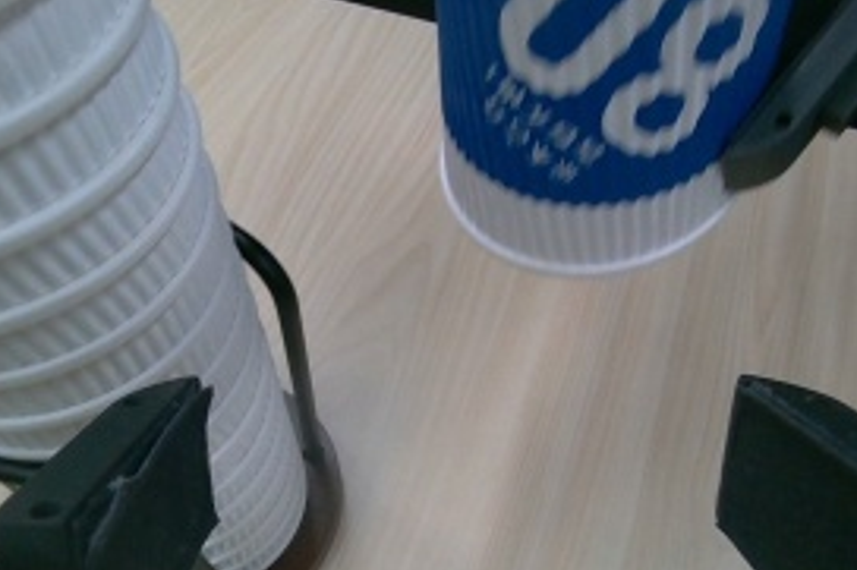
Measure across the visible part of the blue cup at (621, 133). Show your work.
Actual size ~ 5.7 cm
Endpoints: (445, 133), (729, 133)
Apparent size = 729 - 445 = 284 px
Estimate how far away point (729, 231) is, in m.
0.368
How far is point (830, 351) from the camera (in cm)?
32.6
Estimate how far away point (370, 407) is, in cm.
30.5
